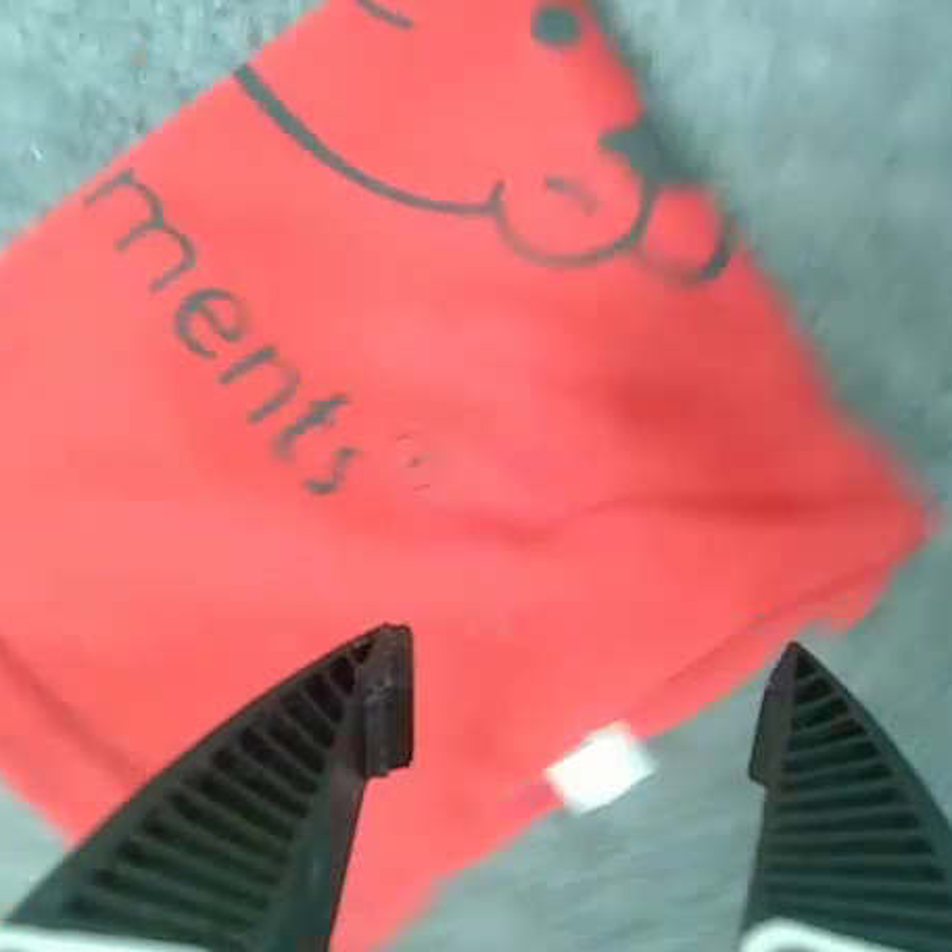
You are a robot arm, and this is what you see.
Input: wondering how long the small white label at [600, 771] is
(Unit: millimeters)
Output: 23 millimeters.
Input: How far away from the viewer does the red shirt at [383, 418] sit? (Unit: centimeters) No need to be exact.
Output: 20 centimeters.
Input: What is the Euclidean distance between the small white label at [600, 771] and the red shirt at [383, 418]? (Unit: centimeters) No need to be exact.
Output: 10 centimeters.
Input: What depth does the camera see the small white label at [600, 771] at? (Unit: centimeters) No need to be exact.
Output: 22 centimeters.
